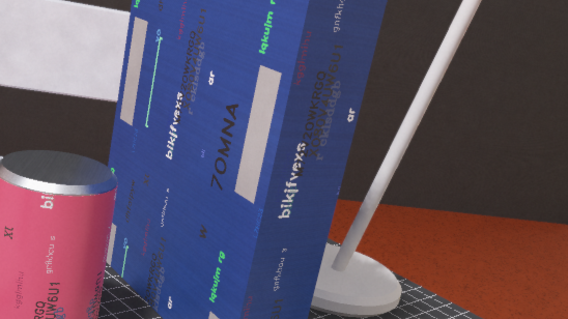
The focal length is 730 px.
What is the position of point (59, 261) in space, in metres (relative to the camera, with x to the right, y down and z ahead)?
(-0.131, 0.060, 0.416)

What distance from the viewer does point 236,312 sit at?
1.437 ft

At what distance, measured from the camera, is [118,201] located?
1.835 feet

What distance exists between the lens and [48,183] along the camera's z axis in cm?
40.5

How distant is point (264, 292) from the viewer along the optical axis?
1.448 ft

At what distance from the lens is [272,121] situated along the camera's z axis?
41.3 centimetres

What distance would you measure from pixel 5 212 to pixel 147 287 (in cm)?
14.4

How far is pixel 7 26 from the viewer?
5.350 feet

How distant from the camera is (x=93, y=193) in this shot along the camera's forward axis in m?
0.416

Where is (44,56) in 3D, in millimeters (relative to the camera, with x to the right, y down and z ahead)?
(-557, -239, 1673)

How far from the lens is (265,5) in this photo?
41.8 centimetres

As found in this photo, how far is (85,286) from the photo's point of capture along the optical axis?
1.423ft

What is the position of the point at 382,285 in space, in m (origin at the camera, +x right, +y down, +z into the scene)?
(0.083, 0.106, 0.610)
